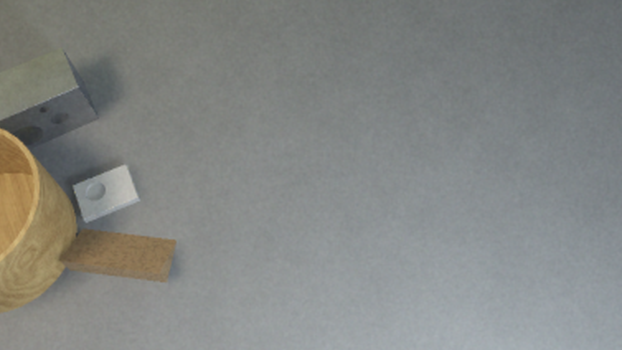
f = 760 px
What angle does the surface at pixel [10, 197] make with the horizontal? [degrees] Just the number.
0

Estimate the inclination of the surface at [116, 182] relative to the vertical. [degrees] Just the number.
90

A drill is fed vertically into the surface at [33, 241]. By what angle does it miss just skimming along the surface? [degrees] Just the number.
0

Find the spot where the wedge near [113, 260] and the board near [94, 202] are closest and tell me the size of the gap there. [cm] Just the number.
0.7

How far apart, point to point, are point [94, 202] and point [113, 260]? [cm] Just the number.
8.2

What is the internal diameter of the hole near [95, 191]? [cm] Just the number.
2.3

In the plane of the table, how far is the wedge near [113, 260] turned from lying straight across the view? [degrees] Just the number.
9

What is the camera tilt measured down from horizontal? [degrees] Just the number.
66

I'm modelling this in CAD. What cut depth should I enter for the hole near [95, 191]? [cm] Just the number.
0.5

